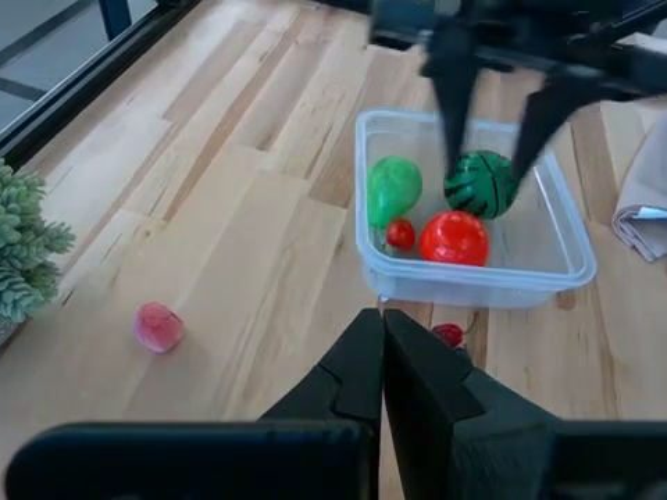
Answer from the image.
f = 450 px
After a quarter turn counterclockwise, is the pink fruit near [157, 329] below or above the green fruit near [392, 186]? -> Below.
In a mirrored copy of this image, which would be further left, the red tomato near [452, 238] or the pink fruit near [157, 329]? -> The red tomato.
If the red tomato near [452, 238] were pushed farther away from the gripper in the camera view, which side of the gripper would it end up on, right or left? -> Right.
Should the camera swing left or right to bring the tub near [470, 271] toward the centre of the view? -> Right.
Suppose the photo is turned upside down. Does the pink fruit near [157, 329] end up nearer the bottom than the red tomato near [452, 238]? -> No.
